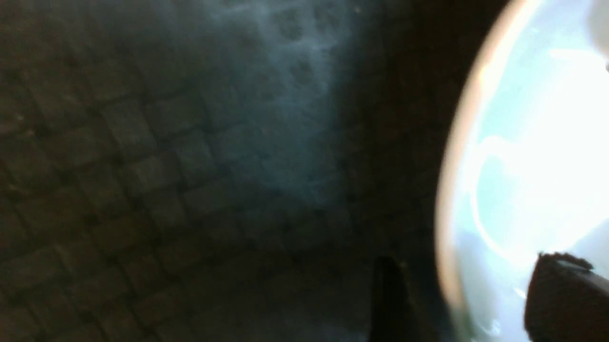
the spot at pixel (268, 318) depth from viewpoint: 0.11 meters
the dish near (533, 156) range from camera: 0.12 meters
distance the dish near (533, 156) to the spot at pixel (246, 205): 0.08 meters
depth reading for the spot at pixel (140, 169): 0.09 meters
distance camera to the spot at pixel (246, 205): 0.10 meters
